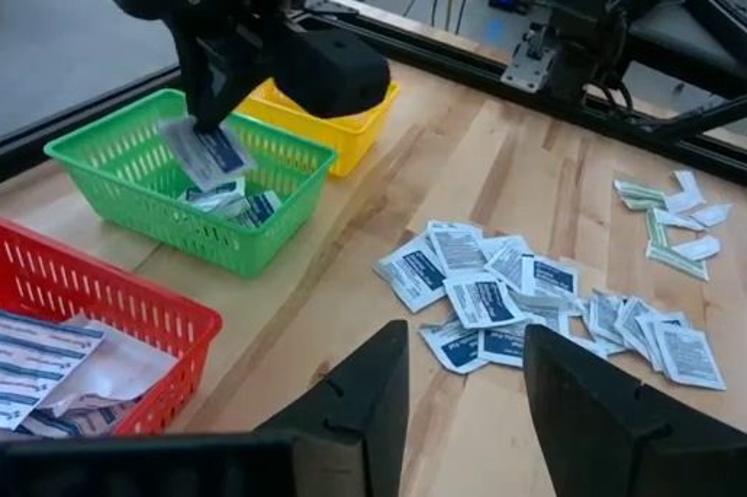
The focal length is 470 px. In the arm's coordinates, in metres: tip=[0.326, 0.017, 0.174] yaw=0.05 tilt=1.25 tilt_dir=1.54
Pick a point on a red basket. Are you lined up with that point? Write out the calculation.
Red basket: pixel (26, 276)
Where the gripper would land if it went straight down: below the picture
Error right in the picture ≈ -0.203 m
Error up in the picture ≈ 0.118 m
Picture right, in the arm's axes = (cos(yaw), sin(yaw)) = (cos(0.05), sin(0.05)) = (0.999, 0.050)
Picture up, in the arm's axes = (-sin(yaw), cos(yaw)) = (-0.050, 0.999)
Move = error right × picture right + error up × picture up = -0.203 × (0.999, 0.050) + 0.118 × (-0.050, 0.999) = (-0.209, 0.108) m
Target = tip + move = (0.326, 0.017) + (-0.209, 0.108) = (0.117, 0.125) m
Length of the move = √((-0.209)² + 0.108²) = 0.235 m
Lined up (within 0.02 m)? 0.235 ≥ 0.02, so no
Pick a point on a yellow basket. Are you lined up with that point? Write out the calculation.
Yellow basket: pixel (348, 134)
Where the gripper would land if it went straight down: below the picture
Error right in the picture ≈ -0.055 m
Error up in the picture ≈ 0.287 m
Picture right, in the arm's axes = (cos(yaw), sin(yaw)) = (cos(0.05), sin(0.05)) = (0.999, 0.050)
Picture up, in the arm's axes = (-sin(yaw), cos(yaw)) = (-0.050, 0.999)
Move = error right × picture right + error up × picture up = -0.055 × (0.999, 0.050) + 0.287 × (-0.050, 0.999) = (-0.069, 0.284) m
Target = tip + move = (0.326, 0.017) + (-0.069, 0.284) = (0.257, 0.301) m
Length of the move = √((-0.069)² + 0.284²) = 0.292 m
Lined up (within 0.02 m)? 0.292 ≥ 0.02, so no
